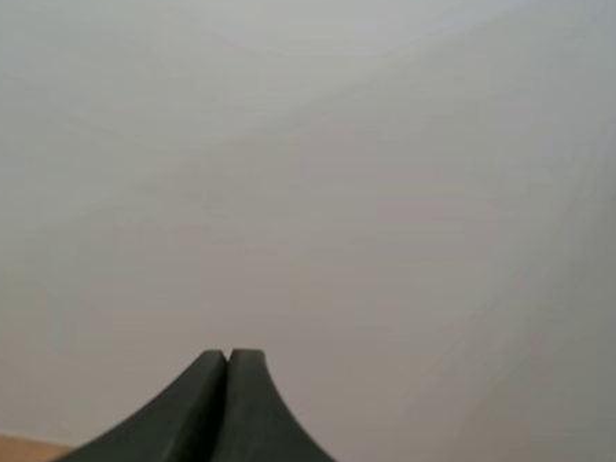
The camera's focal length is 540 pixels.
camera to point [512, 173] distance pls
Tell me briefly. It's about 488 mm away.
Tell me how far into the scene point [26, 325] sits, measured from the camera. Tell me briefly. It's 455 mm away.
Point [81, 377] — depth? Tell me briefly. Somewhere near 467 mm.
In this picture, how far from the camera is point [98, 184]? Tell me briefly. Point [98, 184] sits about 443 mm away.
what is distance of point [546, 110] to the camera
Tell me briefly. About 484 mm from the camera.
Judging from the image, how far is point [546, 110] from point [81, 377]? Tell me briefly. roughly 480 mm
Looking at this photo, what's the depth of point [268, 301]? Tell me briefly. Approximately 476 mm.
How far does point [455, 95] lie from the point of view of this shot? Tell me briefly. Maybe 471 mm.
